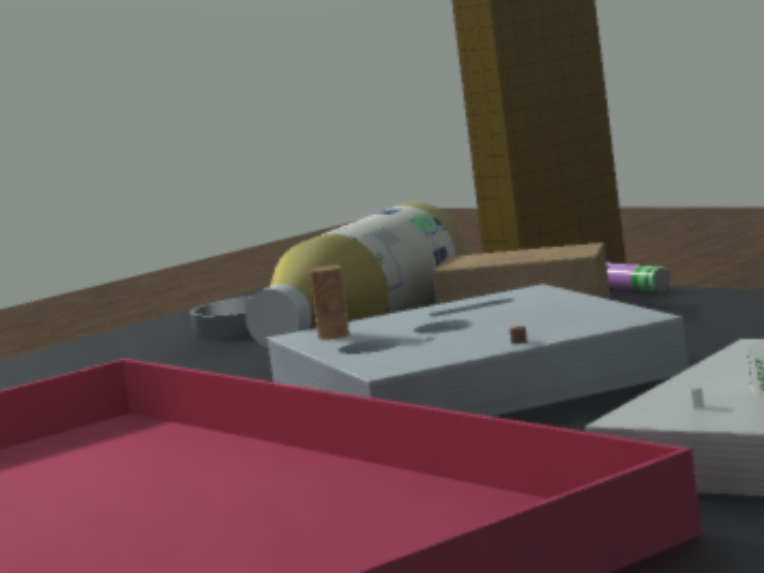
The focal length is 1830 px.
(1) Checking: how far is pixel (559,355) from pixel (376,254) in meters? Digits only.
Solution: 0.192
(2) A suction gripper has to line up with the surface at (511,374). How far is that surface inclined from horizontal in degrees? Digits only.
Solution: 90
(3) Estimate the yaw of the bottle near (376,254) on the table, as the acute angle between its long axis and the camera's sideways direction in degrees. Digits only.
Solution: 65
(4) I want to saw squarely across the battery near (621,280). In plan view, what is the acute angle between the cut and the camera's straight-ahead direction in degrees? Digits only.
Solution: 55
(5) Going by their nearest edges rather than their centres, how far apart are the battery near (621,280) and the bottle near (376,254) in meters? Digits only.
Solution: 0.071
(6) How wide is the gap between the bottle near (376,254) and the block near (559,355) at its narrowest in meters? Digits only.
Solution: 0.010
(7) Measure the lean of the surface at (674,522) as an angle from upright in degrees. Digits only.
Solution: 0
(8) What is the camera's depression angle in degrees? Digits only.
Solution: 9
